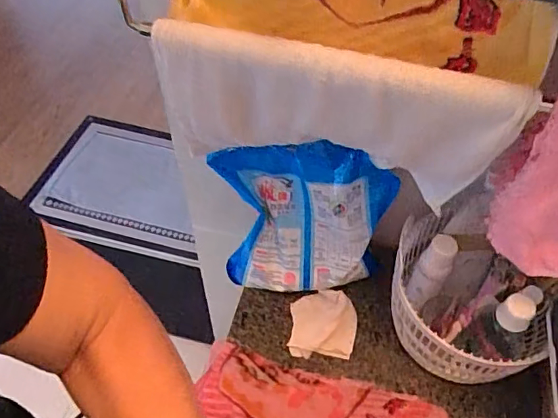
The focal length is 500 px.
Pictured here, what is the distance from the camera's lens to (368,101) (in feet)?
1.424

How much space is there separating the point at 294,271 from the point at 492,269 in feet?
0.883

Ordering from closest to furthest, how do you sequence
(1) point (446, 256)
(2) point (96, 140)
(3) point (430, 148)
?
1. (3) point (430, 148)
2. (1) point (446, 256)
3. (2) point (96, 140)

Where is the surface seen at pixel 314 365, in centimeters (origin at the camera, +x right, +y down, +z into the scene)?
(4.9, 21.8, 69.4)

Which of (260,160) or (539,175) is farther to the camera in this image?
(260,160)

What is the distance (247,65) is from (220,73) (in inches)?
1.38

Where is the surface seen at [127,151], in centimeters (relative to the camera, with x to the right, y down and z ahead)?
(-55.3, -21.1, 186.7)

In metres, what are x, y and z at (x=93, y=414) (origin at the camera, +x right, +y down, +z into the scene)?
(-0.124, 0.137, 0.340)

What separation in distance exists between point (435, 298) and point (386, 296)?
0.092m

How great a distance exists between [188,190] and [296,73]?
1.558 ft

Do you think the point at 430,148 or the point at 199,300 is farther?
the point at 199,300

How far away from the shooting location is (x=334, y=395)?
64.9 centimetres

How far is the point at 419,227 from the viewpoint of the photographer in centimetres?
68.2

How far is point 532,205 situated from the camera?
46.5 cm

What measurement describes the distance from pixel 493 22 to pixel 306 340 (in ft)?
1.560

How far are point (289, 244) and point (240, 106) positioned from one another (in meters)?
0.264

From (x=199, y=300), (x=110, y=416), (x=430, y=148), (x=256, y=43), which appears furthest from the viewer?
(x=199, y=300)

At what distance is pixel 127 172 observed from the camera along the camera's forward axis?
184.4 centimetres

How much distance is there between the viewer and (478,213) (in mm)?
623

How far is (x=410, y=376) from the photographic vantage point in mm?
687

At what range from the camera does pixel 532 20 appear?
1.308 ft

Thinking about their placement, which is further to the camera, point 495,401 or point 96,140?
point 96,140

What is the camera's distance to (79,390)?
13.47 inches
